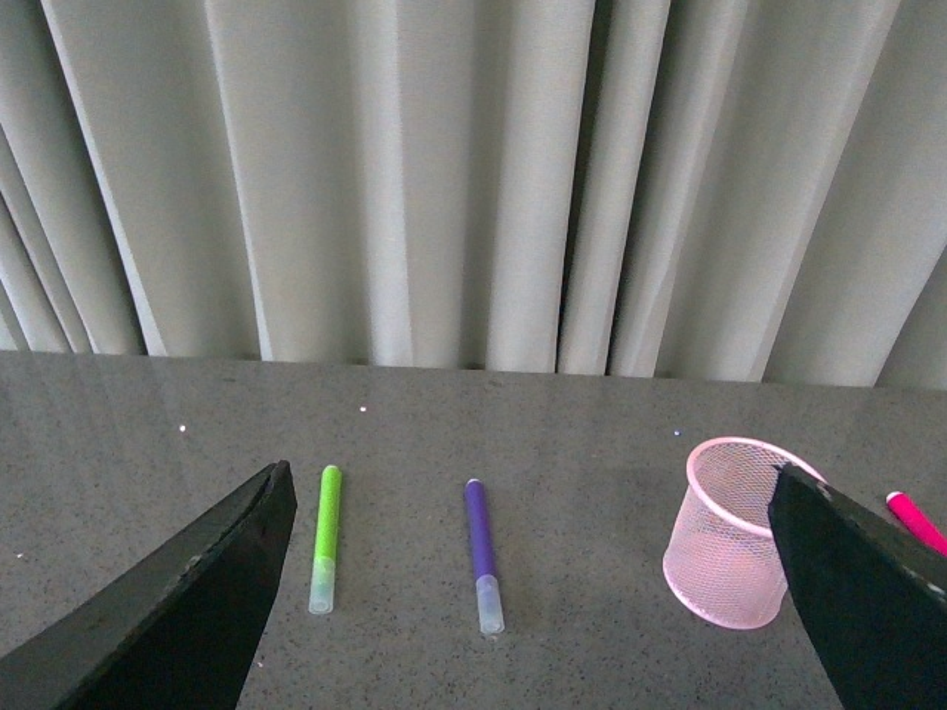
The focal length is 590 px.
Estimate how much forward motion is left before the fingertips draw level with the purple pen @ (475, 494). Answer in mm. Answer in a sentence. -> Moving straight along its axis, the tool tip reaches the level of the purple pen @ (475, 494) after 285 millimeters.
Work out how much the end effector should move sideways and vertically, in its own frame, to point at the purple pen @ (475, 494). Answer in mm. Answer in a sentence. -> The in-plane displacement from the gripper axis to the purple pen @ (475, 494) amounts to 7 millimeters to the left and 263 millimeters down.
